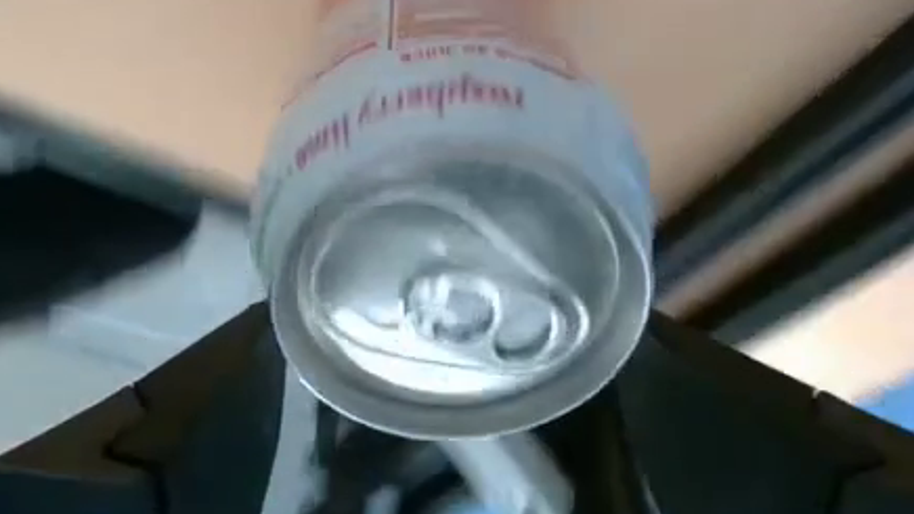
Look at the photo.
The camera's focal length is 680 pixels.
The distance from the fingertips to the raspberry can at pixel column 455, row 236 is 1.5 inches.
